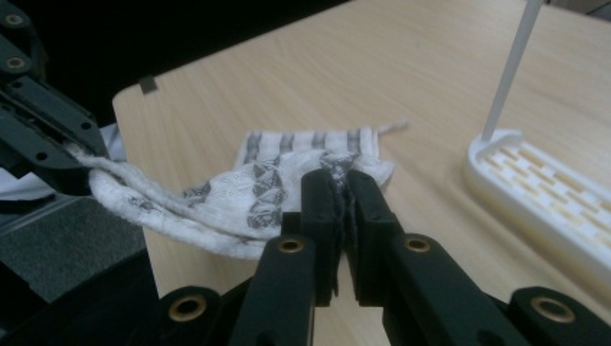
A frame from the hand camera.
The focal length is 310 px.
**Question:** The sagging cloth @ (238, 198) nearer to the lens than the spot at (454, 317)? Return a boolean.
**Answer:** False

**Question:** What's the depth of the spot at (126, 303) in this frame, in inches?
**Answer:** It's 13.6 in away.

**Question:** Estimate the camera's range to the spot at (144, 126). I need it in inches.
**Answer:** The depth is 14.6 in.

